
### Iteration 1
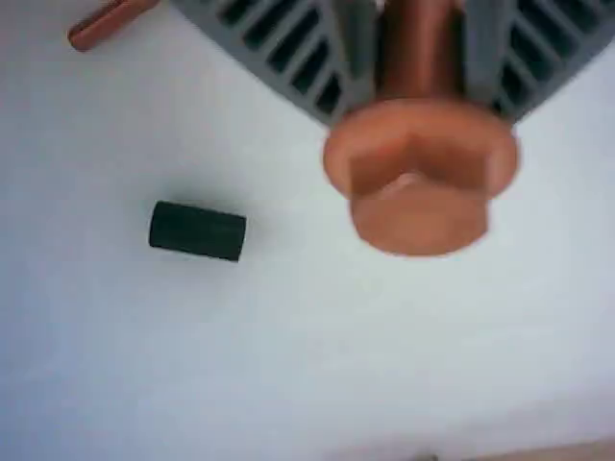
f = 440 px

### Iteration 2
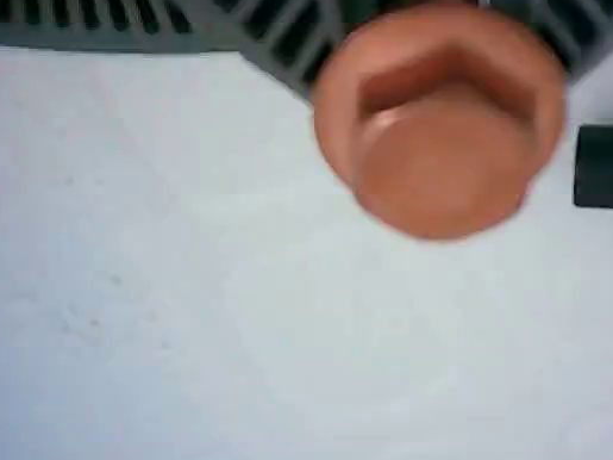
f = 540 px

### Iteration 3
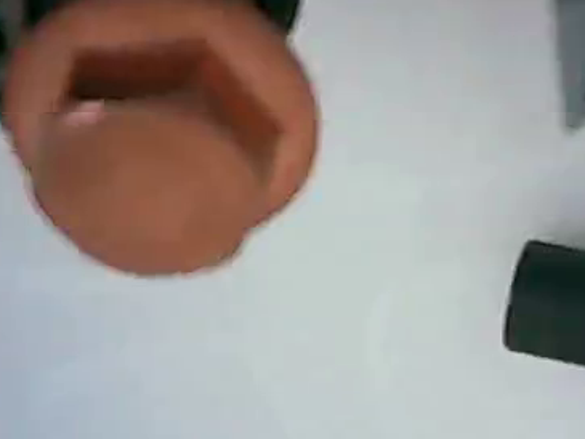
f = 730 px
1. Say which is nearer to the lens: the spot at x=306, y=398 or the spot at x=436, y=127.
The spot at x=306, y=398.
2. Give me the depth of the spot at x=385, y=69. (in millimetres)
289 millimeters.
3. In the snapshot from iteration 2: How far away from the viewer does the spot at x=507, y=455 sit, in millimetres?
241 millimeters.
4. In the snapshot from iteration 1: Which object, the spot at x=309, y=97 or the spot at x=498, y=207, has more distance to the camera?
The spot at x=498, y=207.
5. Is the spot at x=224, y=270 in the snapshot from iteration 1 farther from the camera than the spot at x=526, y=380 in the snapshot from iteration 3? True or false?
True.
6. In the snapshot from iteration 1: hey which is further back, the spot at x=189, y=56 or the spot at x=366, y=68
The spot at x=189, y=56.
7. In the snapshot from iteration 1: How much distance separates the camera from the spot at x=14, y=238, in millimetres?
354 millimeters.
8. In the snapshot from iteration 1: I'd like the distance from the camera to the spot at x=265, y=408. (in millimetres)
315 millimeters.
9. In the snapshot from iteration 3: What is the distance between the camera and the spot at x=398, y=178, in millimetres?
271 millimeters.
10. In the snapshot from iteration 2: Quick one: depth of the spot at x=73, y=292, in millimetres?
219 millimeters.
